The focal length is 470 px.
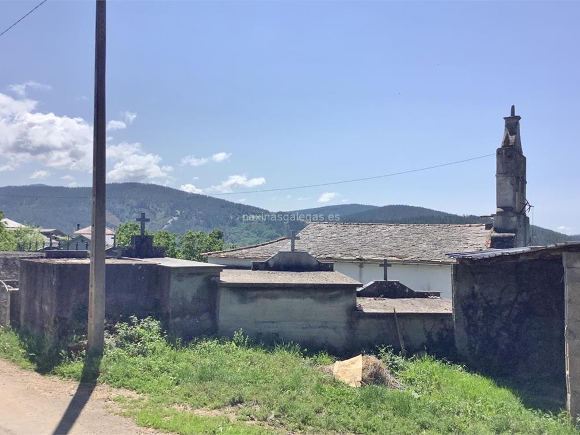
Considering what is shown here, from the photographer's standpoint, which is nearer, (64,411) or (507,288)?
(64,411)

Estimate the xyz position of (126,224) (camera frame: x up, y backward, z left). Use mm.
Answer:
(-897, -57363, 20045)

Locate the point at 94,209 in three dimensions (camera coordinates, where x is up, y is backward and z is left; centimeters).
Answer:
(17, -949, 397)

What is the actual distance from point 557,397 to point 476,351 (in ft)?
7.95

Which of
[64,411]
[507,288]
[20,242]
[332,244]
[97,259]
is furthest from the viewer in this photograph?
[20,242]

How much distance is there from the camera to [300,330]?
11.6 m

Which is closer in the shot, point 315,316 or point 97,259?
point 97,259

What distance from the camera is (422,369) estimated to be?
1002 centimetres

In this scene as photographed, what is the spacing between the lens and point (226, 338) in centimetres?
1114

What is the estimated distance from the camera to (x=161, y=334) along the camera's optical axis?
10.7 m

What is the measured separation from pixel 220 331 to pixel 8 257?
9.83 metres

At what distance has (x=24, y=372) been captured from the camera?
897 cm

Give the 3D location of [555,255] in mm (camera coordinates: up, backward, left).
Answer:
(-705, -8691, -4956)

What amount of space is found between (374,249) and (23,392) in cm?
1721

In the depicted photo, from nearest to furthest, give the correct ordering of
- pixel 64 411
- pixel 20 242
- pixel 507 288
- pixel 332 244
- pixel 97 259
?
1. pixel 64 411
2. pixel 97 259
3. pixel 507 288
4. pixel 332 244
5. pixel 20 242

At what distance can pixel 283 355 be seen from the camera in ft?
33.3

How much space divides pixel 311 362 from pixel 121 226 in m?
51.8

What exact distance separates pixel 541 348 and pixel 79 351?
33.1 ft

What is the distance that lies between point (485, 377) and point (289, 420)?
17.4ft

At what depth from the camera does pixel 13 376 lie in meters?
8.70

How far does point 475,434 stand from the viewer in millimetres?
6590

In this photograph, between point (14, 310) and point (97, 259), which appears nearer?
point (97, 259)

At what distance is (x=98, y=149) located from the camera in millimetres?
9557
